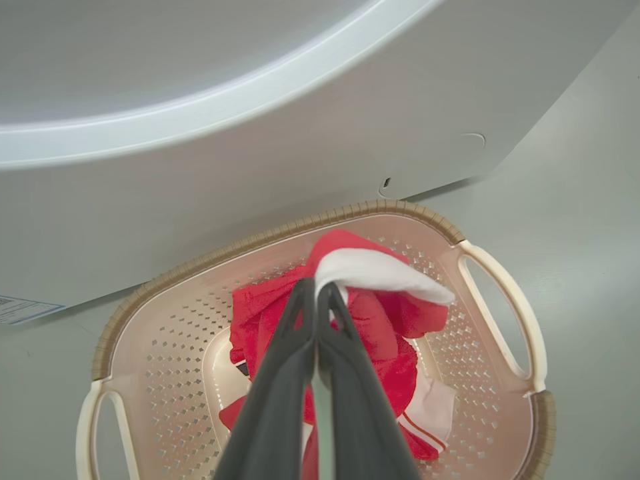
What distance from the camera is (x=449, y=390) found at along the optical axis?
0.288m

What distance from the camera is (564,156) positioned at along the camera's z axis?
1.412ft

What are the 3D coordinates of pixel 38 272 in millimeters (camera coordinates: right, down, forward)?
(-222, 26, 249)

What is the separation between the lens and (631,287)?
37.0cm

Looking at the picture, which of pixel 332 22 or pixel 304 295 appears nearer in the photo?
pixel 304 295

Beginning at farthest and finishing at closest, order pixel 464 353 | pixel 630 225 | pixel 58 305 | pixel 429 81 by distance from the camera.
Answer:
pixel 630 225 → pixel 58 305 → pixel 464 353 → pixel 429 81

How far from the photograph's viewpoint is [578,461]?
1.016 ft

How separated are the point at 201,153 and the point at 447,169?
0.881 feet

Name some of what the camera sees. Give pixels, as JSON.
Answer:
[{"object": "clothes", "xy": [389, 334]}, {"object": "basket", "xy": [269, 237]}]

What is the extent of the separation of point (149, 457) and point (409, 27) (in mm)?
319

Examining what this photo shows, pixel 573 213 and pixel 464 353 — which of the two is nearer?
pixel 464 353

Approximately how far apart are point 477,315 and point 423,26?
0.187m

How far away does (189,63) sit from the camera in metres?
0.155

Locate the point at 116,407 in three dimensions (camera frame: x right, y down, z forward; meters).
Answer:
(-0.145, 0.119, 0.226)

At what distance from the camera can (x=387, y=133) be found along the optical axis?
0.796 feet

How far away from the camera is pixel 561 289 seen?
0.369 m

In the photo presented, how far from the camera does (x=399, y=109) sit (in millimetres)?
218

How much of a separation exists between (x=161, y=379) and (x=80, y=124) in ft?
0.690
